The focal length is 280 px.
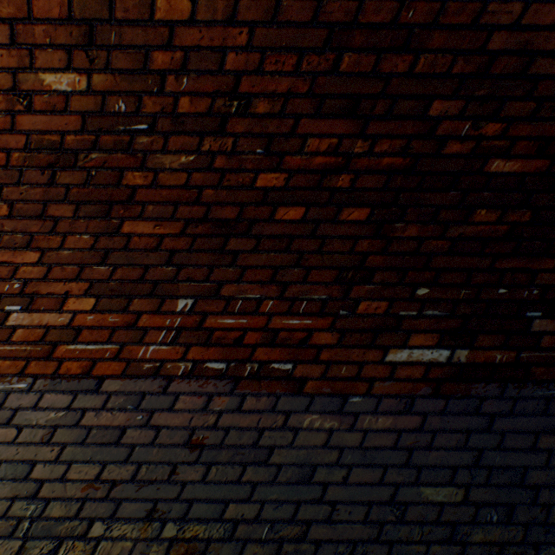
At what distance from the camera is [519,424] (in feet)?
4.66

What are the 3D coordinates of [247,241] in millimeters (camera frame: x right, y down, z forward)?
(-162, -195, 1502)

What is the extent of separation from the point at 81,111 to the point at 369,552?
2.55 m

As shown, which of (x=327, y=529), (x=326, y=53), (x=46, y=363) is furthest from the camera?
(x=46, y=363)

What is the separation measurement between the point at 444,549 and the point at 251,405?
1136mm

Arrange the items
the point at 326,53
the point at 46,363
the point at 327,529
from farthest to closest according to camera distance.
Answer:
the point at 46,363 → the point at 327,529 → the point at 326,53

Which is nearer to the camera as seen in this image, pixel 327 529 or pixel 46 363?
pixel 327 529

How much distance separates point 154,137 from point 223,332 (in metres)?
1.06

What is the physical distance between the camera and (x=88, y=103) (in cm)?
135

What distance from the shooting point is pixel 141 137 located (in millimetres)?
1402

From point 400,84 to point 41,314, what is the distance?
2.16m

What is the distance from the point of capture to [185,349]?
1468 millimetres

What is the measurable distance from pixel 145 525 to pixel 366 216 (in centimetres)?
190

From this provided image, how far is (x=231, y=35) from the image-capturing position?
4.03ft

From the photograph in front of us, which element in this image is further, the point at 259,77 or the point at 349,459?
the point at 349,459

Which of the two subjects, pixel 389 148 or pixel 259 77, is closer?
pixel 259 77

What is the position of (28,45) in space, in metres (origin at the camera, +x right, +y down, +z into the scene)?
(-1.12, -1.04, 1.25)

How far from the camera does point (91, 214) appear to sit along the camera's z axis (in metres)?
1.49

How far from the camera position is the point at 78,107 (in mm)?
1354

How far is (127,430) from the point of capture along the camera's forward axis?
1.41 m

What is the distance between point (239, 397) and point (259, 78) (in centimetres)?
157

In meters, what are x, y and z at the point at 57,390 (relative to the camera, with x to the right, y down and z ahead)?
(-1.14, 0.59, 1.44)

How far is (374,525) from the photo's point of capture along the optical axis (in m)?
1.34
